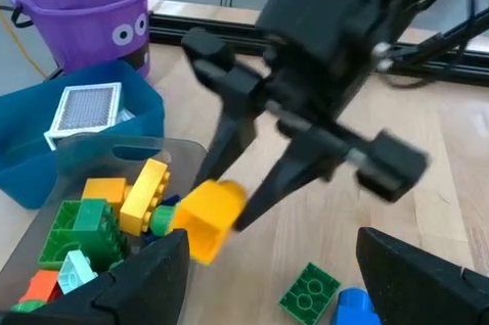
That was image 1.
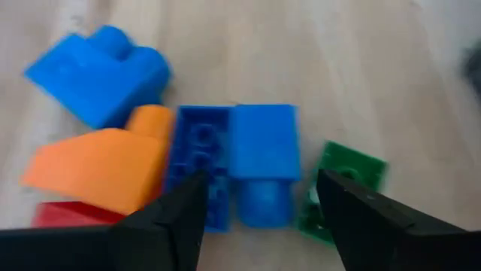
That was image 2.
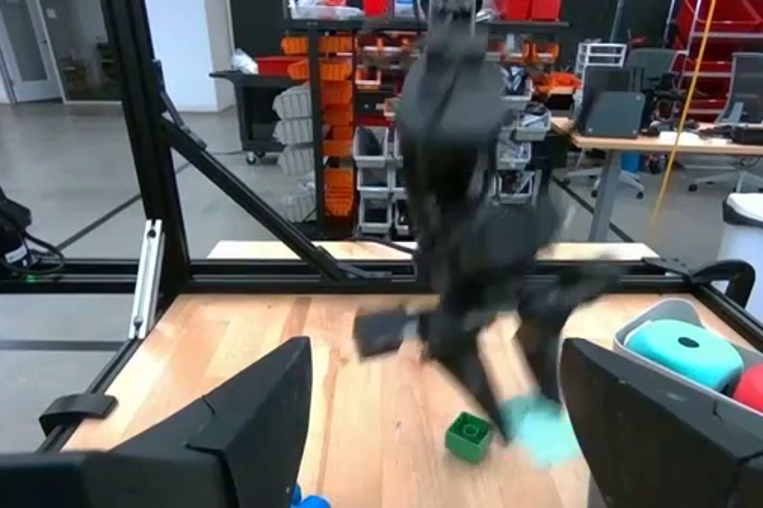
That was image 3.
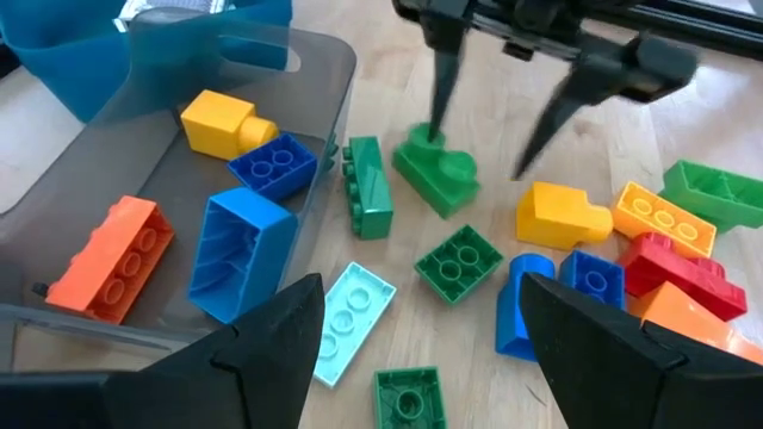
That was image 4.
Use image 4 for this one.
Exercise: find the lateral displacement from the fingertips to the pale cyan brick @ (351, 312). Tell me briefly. Estimate: 0.029 m to the left.
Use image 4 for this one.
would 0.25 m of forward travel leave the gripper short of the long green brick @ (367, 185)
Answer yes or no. no
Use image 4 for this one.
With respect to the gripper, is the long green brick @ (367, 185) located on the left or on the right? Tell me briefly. Pretty sure it's left.
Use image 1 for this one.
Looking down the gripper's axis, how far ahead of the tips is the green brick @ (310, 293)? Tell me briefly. Estimated 0.128 m.
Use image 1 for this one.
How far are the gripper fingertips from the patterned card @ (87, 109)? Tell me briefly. I'd put it at 0.329 m.
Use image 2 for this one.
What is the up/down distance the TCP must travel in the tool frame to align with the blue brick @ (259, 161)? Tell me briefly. 0.006 m up.
